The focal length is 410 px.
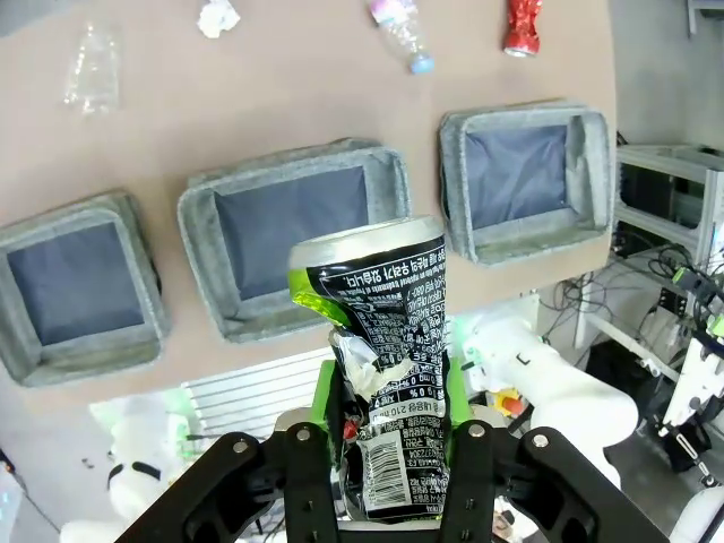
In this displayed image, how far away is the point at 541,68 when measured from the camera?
57.8 cm

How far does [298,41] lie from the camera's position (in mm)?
473

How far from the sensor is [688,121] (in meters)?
1.821

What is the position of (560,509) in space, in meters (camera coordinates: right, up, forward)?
(0.050, -0.060, 0.086)

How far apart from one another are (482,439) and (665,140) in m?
2.534

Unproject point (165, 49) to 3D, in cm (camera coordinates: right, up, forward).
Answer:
(-25.6, 29.2, 42.6)

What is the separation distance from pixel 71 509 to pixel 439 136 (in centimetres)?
259.9

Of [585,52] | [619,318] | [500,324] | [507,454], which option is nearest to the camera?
[507,454]

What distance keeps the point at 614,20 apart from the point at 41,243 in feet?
7.612

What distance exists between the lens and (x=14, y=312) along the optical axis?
46.7 cm

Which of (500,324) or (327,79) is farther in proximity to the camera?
(500,324)

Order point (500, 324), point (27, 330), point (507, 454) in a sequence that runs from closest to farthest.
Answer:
point (507, 454)
point (27, 330)
point (500, 324)

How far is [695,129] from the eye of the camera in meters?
1.859

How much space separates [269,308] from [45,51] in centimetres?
50.9

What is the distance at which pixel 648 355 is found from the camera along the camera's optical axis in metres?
1.587

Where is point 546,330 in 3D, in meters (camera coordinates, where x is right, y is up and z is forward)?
(0.968, -0.286, 2.038)

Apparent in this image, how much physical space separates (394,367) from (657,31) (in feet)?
8.410

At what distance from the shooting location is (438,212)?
625 millimetres

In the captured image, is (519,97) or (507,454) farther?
(519,97)

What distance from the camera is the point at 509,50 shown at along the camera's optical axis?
0.534 metres

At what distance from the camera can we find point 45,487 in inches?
61.02

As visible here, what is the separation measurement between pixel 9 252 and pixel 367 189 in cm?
54.9

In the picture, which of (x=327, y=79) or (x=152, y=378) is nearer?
(x=327, y=79)
